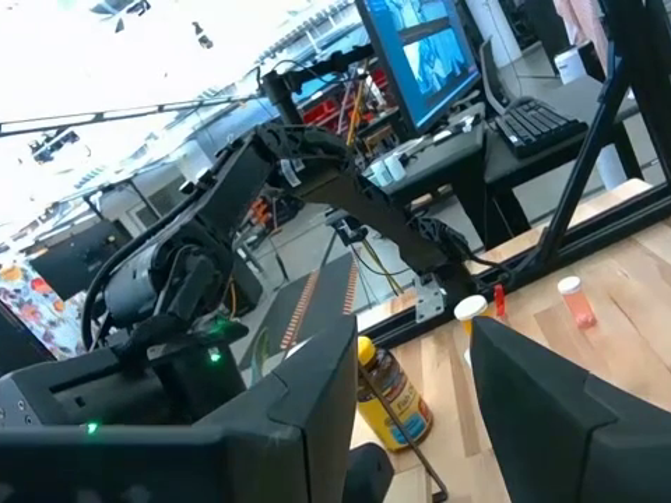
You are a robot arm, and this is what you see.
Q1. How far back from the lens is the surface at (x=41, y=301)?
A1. Around 427.7 centimeters

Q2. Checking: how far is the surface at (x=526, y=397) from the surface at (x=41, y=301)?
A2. Around 499.6 centimeters

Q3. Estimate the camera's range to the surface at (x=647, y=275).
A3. Around 53.7 centimeters

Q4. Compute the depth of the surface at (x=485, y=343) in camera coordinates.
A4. Around 9.1 centimeters

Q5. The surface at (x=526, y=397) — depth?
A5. Around 7.3 centimeters

